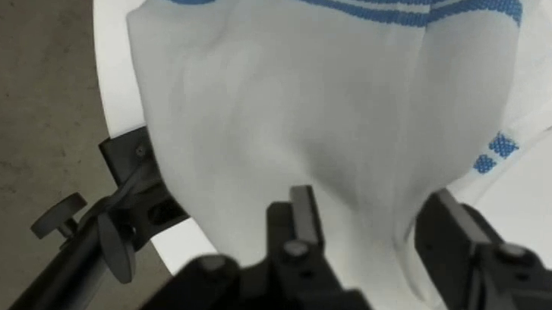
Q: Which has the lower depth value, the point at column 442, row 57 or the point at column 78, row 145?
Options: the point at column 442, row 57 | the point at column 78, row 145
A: the point at column 442, row 57
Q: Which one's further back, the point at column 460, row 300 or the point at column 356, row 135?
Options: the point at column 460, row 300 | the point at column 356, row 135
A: the point at column 356, row 135
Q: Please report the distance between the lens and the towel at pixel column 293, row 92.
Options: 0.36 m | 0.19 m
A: 0.19 m
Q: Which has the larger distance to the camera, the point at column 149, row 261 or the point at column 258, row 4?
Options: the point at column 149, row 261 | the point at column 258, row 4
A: the point at column 149, row 261
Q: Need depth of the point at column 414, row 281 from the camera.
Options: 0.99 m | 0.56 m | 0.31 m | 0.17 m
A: 0.17 m
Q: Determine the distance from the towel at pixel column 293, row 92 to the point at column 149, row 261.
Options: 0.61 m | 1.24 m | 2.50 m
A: 1.24 m
